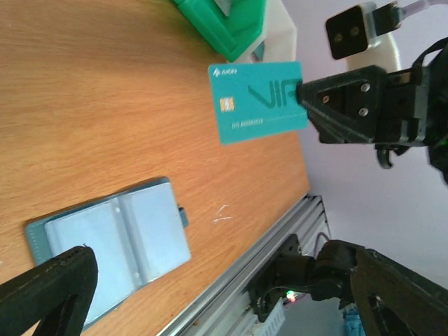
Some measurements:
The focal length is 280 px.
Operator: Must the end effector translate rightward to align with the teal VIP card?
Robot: yes
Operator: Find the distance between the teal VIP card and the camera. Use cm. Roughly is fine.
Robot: 20 cm
